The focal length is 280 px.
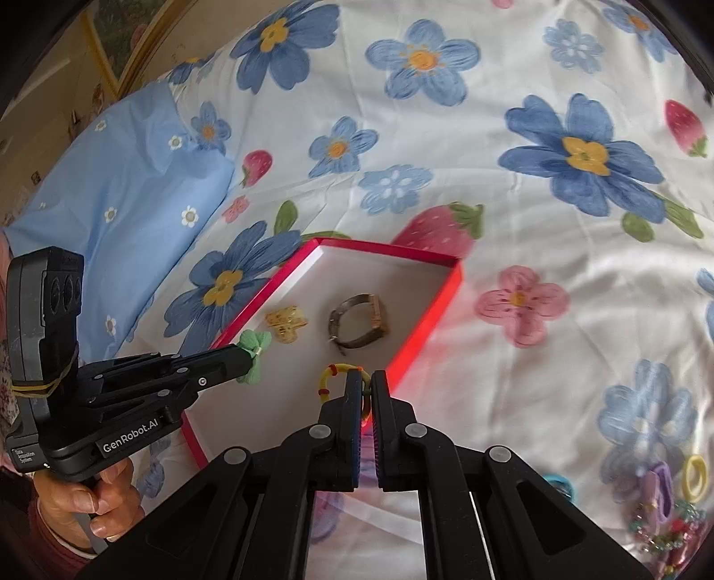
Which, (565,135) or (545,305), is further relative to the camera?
(565,135)

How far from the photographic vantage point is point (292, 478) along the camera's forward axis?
0.057 metres

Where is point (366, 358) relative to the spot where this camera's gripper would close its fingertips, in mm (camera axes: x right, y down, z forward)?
(2, 8, 96)

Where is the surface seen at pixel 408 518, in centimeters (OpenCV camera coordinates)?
(2.9, 13.0, 12.9)

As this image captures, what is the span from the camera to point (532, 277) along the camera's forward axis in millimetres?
207

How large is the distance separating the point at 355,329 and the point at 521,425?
0.159 meters

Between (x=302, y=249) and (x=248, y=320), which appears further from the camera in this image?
(x=302, y=249)

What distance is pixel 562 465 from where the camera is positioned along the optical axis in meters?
0.114

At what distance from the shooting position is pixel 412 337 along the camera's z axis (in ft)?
0.627

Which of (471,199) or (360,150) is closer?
(471,199)

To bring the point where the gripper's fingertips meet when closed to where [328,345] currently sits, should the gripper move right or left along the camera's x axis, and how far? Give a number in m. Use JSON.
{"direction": "left", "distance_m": 0.032}

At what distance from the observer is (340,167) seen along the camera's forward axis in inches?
17.06

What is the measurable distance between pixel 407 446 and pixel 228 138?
72.6cm

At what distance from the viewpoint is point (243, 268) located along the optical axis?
39.7 cm

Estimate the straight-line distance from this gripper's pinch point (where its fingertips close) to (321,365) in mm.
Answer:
118

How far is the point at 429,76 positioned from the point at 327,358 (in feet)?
1.399

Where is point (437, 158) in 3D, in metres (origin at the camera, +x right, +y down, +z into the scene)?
(0.112, -0.220, 0.358)

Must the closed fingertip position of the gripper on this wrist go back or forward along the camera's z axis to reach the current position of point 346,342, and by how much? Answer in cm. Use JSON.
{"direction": "forward", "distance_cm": 10.5}

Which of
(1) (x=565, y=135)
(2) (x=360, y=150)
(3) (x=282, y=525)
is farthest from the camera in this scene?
(2) (x=360, y=150)

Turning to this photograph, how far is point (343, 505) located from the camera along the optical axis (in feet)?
0.485

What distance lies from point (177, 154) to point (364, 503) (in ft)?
2.861

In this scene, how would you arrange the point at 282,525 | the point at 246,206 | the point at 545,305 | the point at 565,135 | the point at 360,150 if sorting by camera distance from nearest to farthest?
the point at 282,525 → the point at 545,305 → the point at 565,135 → the point at 360,150 → the point at 246,206

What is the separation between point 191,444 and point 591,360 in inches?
14.10

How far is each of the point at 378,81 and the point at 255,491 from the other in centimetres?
50.3

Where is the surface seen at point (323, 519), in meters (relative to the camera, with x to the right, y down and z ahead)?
(-0.026, 0.145, 0.144)

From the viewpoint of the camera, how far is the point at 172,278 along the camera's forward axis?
0.480 meters

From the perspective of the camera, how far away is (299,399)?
22.4cm
